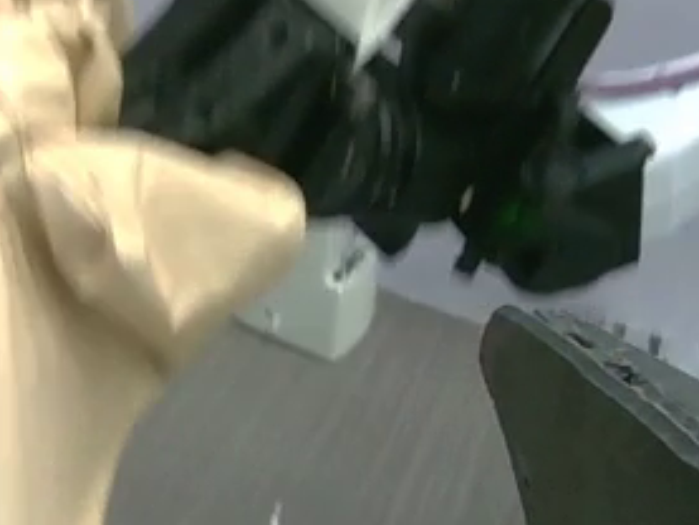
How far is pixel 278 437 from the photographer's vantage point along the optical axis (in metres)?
0.799

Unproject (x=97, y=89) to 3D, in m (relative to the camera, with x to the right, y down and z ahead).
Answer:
(-0.076, -0.052, 0.319)

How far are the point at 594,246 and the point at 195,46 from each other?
0.190 m

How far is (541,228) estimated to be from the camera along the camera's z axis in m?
0.426

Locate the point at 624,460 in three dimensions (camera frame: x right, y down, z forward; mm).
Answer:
(26, 19, 112)

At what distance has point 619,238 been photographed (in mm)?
451

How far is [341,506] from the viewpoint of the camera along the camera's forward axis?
0.758m

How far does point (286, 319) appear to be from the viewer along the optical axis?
87.4 centimetres

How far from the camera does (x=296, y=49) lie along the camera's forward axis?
318mm

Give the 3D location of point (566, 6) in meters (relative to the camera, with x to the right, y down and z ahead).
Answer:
(0.074, -0.090, 0.385)

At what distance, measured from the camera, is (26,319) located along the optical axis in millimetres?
249

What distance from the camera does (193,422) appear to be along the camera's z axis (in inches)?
31.29

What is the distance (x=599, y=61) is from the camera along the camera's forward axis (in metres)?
0.854

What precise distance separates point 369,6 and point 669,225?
197mm
